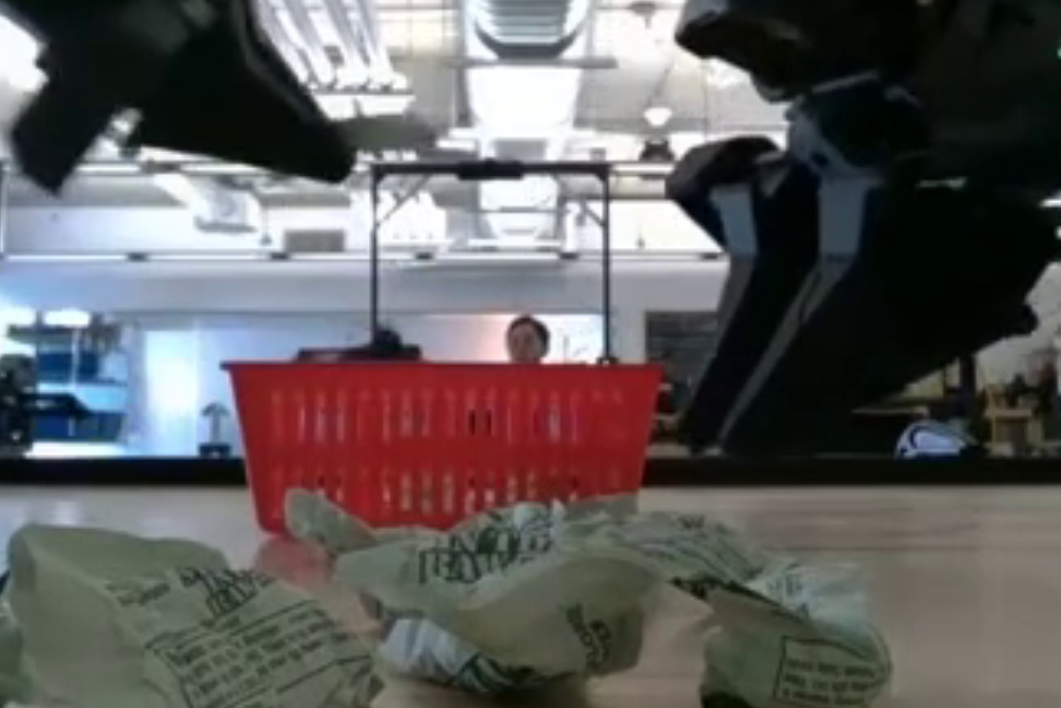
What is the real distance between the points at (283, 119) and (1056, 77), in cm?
24.9
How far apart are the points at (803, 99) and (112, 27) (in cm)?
19.2
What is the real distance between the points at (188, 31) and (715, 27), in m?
0.141
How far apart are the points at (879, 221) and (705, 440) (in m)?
0.078
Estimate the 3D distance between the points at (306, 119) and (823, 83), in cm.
17.7
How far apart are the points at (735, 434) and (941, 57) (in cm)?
10.7
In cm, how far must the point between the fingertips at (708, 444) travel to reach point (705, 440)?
1.1
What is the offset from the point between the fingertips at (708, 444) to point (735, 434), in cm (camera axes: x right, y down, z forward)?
0.4, -0.4, -1.5
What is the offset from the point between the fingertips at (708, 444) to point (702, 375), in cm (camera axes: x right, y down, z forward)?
0.1, -1.8, 1.3
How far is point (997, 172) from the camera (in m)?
0.253
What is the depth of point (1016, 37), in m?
0.276
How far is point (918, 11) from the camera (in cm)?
26.1
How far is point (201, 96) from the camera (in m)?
0.364
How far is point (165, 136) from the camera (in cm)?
36.1
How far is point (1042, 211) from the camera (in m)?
0.236
